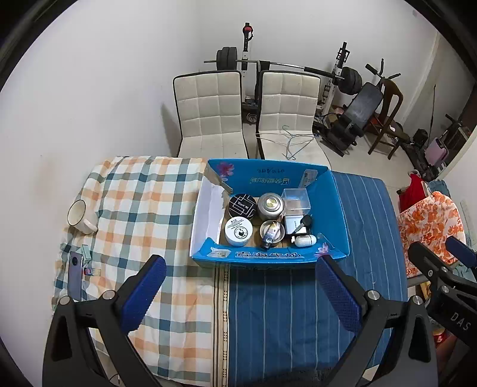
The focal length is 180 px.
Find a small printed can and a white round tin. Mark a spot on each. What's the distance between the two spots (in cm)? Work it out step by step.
Small printed can: pixel (243, 205), depth: about 49.4 cm
White round tin: pixel (238, 231), depth: about 44.5 cm
Gap across the image: about 6.3 cm
Depth gap = 49.4 - 44.5 = 4.9 cm
Straight-line distance = sqrt(gap across the image^2 + depth gap^2) = sqrt(6.3^2 + 4.9^2) = 8.0 cm
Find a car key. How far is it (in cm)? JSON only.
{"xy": [303, 223], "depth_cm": 45.9}
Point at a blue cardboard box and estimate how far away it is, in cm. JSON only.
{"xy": [334, 202], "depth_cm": 42.3}
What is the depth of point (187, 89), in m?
0.90
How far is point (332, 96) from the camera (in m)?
1.67
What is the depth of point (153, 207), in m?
0.52
